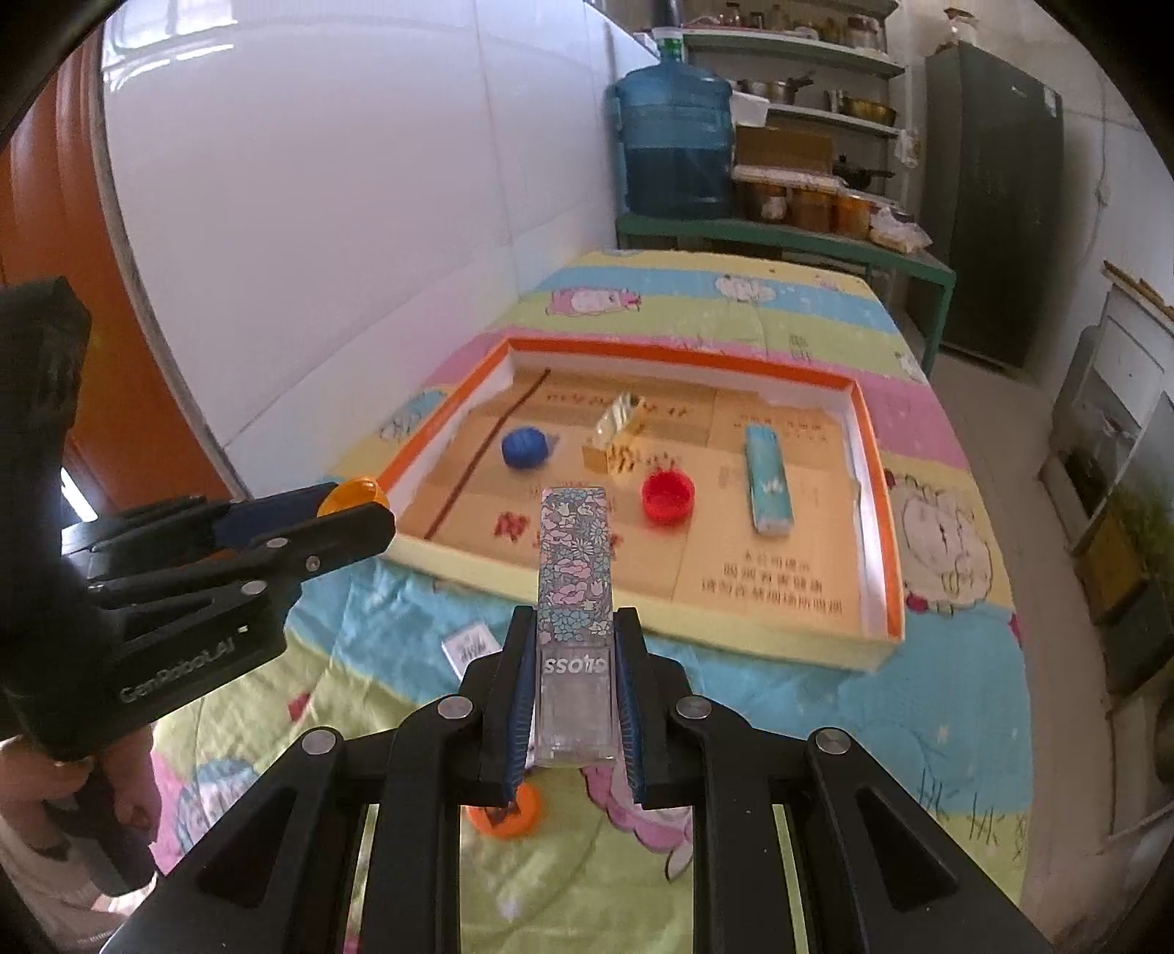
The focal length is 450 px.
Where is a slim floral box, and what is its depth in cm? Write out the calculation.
Pixel: (574, 565)
Edge pixels: (536, 626), (612, 626)
Size in pixels = 612 - 536 = 76 px
Real size ≈ 1.9 cm
Depth = focal length * real size / size in pixels = 450 * 1.9 / 76 = 11.2 cm
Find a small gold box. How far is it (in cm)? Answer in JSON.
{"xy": [621, 436], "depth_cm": 30.7}
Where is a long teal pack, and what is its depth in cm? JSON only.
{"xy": [767, 478], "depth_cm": 25.5}
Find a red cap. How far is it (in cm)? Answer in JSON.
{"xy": [668, 495], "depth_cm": 26.5}
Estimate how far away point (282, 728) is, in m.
0.18
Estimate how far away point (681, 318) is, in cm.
46.0
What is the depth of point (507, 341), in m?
0.38
